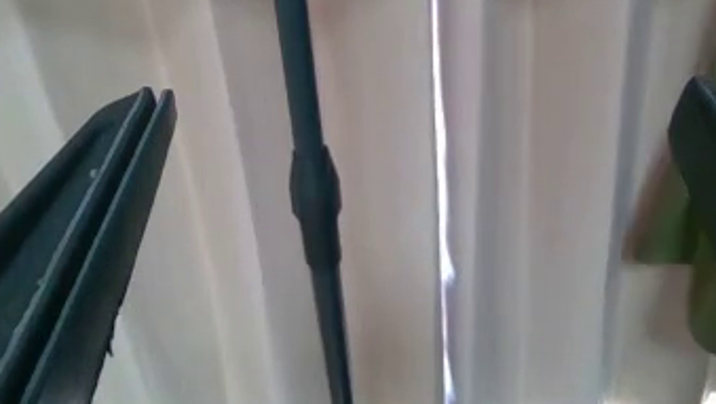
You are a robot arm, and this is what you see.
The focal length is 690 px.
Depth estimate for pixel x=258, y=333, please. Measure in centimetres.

~88 cm

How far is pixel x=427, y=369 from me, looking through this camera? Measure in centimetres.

~96 cm

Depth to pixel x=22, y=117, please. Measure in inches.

~27 in

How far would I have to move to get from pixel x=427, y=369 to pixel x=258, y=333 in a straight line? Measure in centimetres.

~24 cm

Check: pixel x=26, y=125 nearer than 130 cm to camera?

yes

